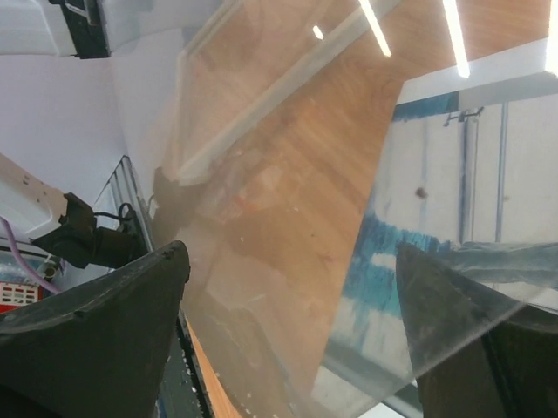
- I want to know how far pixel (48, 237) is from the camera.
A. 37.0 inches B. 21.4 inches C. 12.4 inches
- B
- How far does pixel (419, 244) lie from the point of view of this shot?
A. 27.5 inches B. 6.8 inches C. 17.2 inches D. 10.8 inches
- D
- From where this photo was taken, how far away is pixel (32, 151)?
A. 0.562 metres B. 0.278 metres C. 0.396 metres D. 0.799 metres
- D
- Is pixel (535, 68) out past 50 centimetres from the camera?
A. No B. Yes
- A
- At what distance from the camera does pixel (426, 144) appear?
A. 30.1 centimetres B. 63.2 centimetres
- A
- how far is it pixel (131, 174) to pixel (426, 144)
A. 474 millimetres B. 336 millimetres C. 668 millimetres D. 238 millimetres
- C
